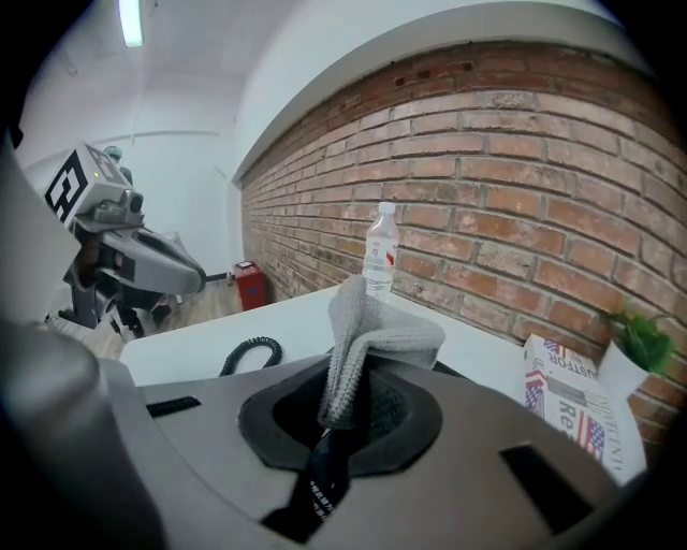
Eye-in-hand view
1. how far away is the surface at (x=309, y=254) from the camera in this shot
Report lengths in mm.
~742 mm
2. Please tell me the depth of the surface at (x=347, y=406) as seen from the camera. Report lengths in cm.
~6.6 cm
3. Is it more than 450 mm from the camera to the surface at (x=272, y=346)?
No
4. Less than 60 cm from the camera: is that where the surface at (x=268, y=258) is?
No
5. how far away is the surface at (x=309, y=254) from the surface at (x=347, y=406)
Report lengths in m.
~0.714 m
